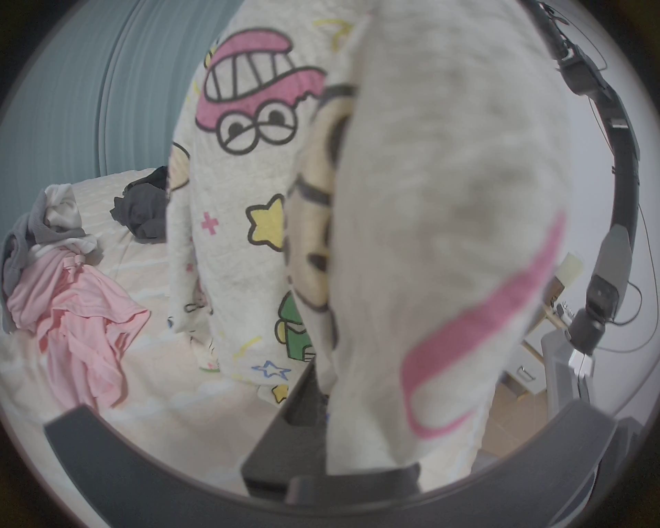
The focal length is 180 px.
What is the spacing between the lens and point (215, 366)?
0.476 feet

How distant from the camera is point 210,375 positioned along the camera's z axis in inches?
5.35

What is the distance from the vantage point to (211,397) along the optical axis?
12.1 centimetres

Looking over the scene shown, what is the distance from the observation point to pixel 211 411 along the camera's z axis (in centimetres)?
11.0

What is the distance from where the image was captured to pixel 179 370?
12.7 cm
